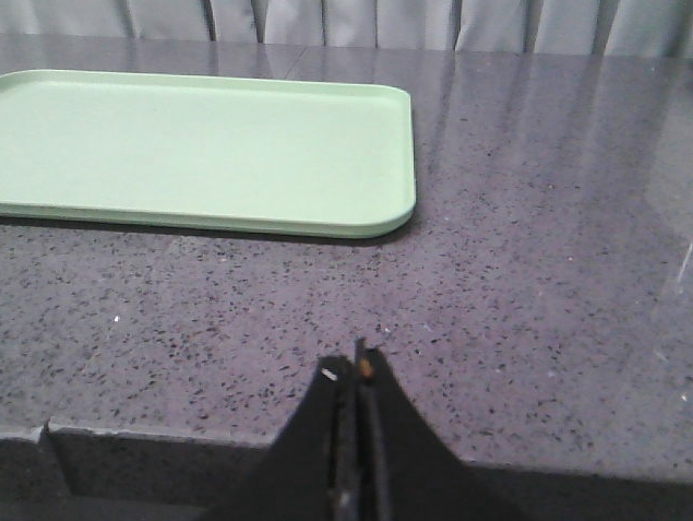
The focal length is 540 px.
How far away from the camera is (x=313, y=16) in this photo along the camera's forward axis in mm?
697

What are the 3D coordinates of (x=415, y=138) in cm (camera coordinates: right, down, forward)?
(5.4, -9.6, 42.3)

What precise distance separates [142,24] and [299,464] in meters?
0.778

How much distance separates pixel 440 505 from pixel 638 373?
0.180 metres

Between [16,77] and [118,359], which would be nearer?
[118,359]

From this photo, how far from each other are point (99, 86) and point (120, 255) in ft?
1.006

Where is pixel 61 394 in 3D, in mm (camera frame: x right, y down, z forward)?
(-102, 48, 195)

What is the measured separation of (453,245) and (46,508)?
0.212 m

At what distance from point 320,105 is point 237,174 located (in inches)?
6.30

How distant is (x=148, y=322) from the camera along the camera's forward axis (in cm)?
22.9

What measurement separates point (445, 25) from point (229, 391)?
0.636 m

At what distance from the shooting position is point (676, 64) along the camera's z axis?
64.9cm

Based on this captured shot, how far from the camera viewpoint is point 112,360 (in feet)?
0.688

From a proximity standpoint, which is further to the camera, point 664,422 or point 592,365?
point 592,365

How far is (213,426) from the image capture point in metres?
0.185

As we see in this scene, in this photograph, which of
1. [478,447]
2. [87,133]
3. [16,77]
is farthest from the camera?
[16,77]

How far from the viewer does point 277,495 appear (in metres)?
0.067

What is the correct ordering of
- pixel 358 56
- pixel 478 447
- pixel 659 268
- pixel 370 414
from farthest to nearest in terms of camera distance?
pixel 358 56 > pixel 659 268 > pixel 478 447 > pixel 370 414

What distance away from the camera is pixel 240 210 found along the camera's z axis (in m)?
0.307

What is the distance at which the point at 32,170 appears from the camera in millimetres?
345

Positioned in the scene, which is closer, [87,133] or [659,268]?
[659,268]

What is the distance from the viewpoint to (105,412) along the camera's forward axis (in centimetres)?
18.9

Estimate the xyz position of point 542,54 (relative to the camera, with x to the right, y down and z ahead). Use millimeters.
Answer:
(251, -264, 688)
